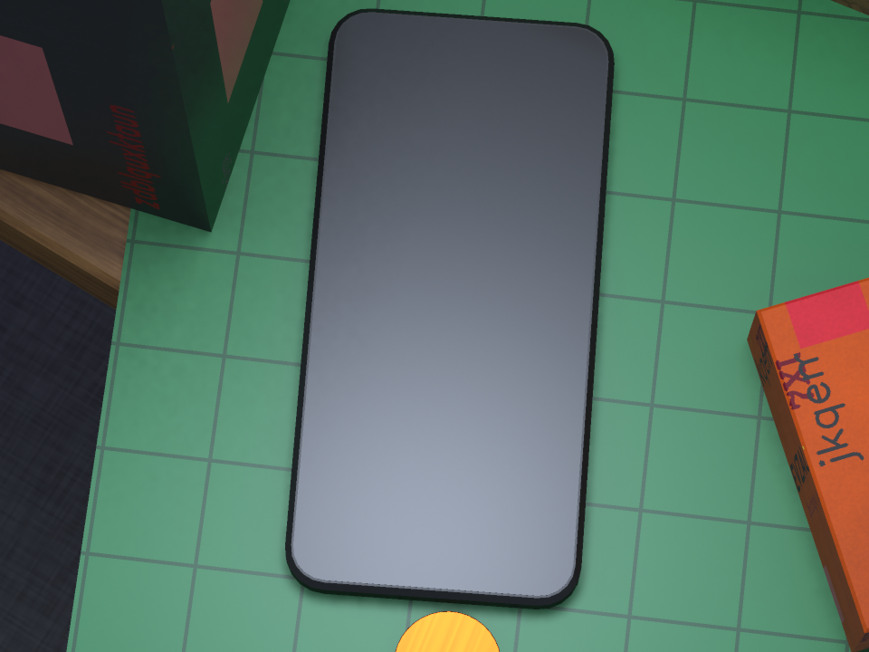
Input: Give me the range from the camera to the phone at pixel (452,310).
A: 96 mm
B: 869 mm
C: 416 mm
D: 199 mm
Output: B
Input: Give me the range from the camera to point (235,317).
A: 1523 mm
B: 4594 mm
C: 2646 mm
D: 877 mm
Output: D
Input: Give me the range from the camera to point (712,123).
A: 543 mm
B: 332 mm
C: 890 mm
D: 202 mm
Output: C
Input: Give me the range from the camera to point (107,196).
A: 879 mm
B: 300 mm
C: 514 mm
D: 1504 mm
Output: A
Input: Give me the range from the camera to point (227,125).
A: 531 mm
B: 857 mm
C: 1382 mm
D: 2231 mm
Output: B
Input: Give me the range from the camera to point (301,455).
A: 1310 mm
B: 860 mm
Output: B
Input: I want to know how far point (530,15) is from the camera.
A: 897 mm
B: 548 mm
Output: A
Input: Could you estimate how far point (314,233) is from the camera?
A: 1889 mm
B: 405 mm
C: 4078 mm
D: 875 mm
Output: D
